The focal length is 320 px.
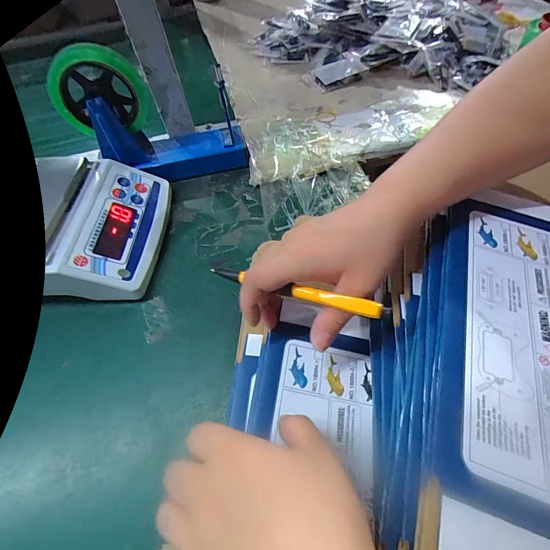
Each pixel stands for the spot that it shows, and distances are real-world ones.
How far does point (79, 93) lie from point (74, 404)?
324 mm

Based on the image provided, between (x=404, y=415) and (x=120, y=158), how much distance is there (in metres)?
0.42

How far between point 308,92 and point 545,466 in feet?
1.83

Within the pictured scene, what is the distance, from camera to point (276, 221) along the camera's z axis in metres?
0.40

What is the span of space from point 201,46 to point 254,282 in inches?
33.19

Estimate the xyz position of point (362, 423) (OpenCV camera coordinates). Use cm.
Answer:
(6.0, 10.1, 21.8)

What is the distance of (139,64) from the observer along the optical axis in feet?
1.28

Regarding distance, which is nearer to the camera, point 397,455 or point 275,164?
point 397,455

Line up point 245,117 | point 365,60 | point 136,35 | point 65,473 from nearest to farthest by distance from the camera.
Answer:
point 65,473
point 136,35
point 245,117
point 365,60

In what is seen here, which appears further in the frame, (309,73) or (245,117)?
(309,73)

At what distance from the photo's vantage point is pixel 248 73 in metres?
0.60

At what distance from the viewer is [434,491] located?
0.465 feet

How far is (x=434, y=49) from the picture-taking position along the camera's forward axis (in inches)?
21.14

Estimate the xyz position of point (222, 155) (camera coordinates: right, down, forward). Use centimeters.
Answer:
(-7.0, -16.2, 43.3)

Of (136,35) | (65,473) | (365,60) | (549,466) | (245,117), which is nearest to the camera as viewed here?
(549,466)

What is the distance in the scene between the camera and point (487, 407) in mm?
162

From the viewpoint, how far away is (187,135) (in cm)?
46.1

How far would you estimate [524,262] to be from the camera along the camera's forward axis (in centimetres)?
21.7

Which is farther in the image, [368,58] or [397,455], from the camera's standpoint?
[368,58]

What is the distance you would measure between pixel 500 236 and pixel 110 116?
401mm

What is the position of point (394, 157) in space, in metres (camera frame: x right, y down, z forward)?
(0.175, -0.172, 0.469)

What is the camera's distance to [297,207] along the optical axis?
0.41 metres

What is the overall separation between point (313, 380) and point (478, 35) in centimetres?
64.8
